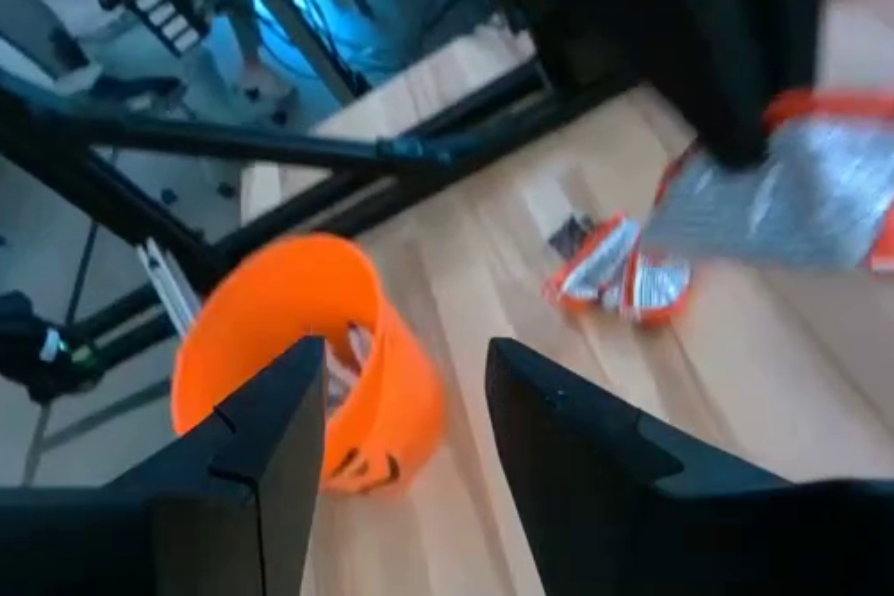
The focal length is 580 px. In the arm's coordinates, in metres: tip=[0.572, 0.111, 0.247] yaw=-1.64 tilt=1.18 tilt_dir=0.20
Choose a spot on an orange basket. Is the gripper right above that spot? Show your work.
Orange basket: at (405, 391)
Spot straight below the gripper: below the image
Gap right in the image ≈ -0.094 m
Gap up in the image ≈ 0.107 m
Image right, in the arm's axes = (cos(yaw), sin(yaw)) = (cos(-1.64), sin(-1.64)) = (-0.069, -0.998)
Image up, in the arm's axes = (-sin(yaw), cos(yaw)) = (0.998, -0.069)
Move = gap right × image right + gap up × image up = -0.094 × (-0.069, -0.998) + 0.107 × (0.998, -0.069) = (0.113, 0.086) m
New position = tip + move = (0.572, 0.111) + (0.113, 0.086) = (0.685, 0.197) m
Length of the move = √(0.113² + 0.086²) = 0.142 m
Lined up (within 0.02 m)? 0.142 ≥ 0.02, so no
